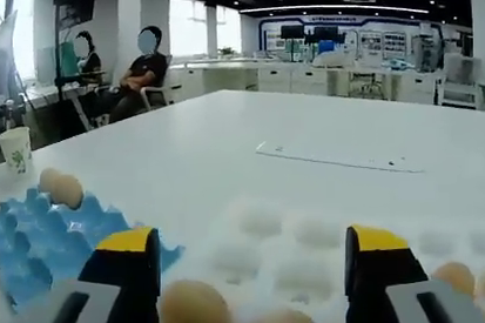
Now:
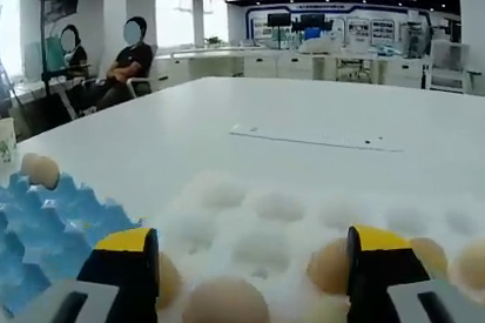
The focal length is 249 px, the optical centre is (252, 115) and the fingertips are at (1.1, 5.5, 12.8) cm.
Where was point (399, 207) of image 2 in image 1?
[425, 230]
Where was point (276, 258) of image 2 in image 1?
[318, 285]
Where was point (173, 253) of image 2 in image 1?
[213, 280]
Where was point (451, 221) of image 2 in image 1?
[474, 243]
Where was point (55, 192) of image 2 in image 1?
[79, 212]
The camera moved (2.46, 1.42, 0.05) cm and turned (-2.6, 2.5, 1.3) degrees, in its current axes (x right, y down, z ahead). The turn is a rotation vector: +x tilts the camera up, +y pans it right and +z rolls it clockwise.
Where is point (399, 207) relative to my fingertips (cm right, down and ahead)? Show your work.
In image 1: (425, 230)
Lens distortion: too large to triangulate
Estimated depth ≈ 17.2 cm
Right of the camera ≈ 12.4 cm
Down from the camera ≈ 7.7 cm
Offset = (right, down, depth) - fingertips = (12.4, 7.7, 17.2) - (1.1, 5.5, 12.8) = (11.3, 2.2, 4.4) cm
Between the fingers? no
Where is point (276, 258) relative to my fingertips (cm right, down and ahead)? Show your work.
In image 1: (318, 285)
Lens distortion: too large to triangulate
Estimated depth ≈ 13.9 cm
Right of the camera ≈ 1.5 cm
Down from the camera ≈ 9.1 cm
Offset = (right, down, depth) - fingertips = (1.5, 9.1, 13.9) - (1.1, 5.5, 12.8) = (0.4, 3.6, 1.1) cm
Between the fingers? no
